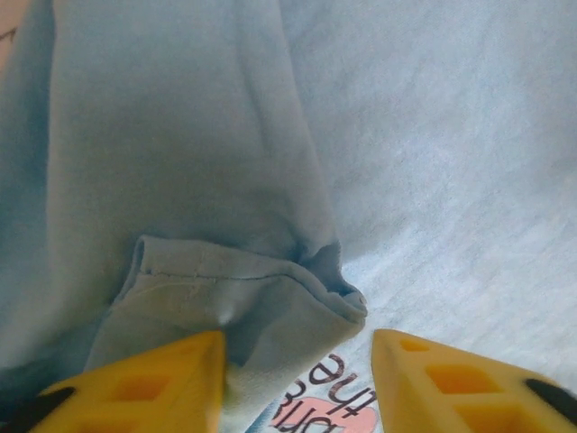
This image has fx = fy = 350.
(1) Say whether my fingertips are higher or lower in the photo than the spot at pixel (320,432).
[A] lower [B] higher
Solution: [B] higher
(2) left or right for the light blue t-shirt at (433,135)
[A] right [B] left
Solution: [A] right
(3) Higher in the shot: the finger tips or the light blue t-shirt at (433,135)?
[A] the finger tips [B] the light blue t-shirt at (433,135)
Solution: [B] the light blue t-shirt at (433,135)
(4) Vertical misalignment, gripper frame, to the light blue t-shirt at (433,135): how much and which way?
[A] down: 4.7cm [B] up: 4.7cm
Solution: [B] up: 4.7cm
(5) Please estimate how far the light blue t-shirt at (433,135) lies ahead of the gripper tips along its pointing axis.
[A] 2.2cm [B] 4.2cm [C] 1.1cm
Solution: [B] 4.2cm
